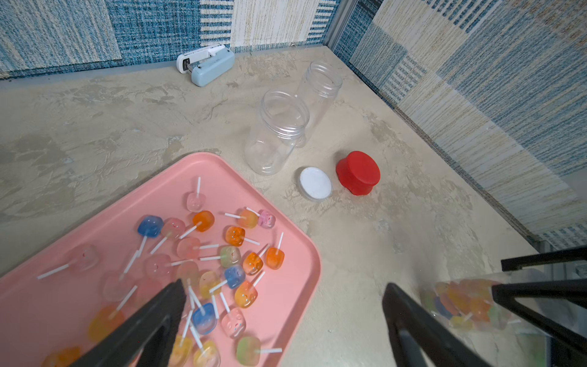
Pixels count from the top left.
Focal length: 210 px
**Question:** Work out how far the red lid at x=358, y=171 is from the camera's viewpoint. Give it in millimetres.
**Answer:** about 335mm

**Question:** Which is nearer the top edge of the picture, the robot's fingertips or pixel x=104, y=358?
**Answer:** the robot's fingertips

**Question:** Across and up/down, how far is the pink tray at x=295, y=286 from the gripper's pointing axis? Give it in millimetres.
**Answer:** 14mm right / 126mm down

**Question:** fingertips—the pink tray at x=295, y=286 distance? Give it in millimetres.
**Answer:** about 160mm

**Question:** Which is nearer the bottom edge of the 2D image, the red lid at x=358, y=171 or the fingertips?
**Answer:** the fingertips

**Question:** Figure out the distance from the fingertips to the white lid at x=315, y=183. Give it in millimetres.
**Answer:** about 231mm

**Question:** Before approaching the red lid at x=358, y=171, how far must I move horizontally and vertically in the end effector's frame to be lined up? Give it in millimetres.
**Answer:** 121mm right / 55mm down

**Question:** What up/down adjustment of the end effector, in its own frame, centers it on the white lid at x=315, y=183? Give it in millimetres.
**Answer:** 63mm down

